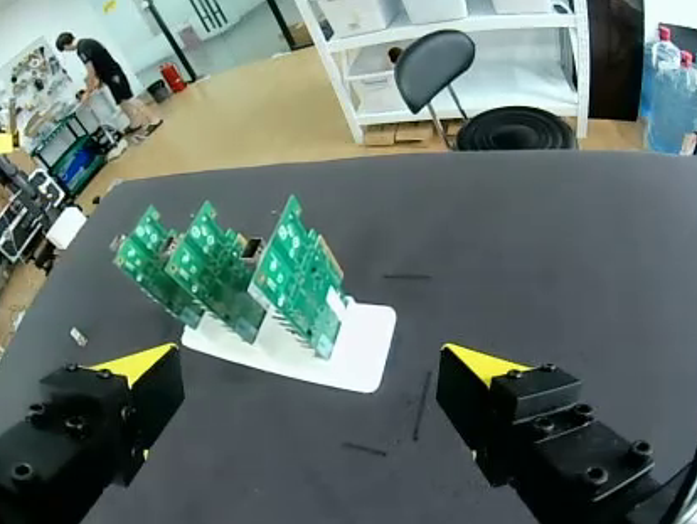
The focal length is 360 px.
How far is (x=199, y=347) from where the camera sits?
0.348 metres

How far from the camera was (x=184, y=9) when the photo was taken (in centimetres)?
286.2

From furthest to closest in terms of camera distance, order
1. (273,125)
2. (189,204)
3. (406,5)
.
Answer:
(273,125) > (406,5) > (189,204)

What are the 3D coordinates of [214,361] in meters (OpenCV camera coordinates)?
(-0.135, 0.105, 0.338)

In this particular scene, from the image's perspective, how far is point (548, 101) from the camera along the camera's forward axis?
129.6cm

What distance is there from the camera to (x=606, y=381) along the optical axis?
204 millimetres

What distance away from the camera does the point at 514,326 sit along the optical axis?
262mm

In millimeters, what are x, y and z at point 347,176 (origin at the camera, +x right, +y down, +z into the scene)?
(-1, -110, 446)

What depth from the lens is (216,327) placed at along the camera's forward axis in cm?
35.0

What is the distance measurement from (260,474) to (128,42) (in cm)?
503.4

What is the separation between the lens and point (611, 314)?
0.231 metres

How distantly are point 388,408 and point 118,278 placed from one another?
46.5 centimetres

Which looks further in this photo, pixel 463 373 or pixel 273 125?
pixel 273 125

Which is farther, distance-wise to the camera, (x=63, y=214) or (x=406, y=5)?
(x=63, y=214)

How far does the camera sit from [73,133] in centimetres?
303.2

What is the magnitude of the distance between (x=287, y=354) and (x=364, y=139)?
5.182ft

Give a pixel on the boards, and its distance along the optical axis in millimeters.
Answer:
(236, 270), 277 millimeters

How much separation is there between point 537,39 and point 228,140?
208.8cm
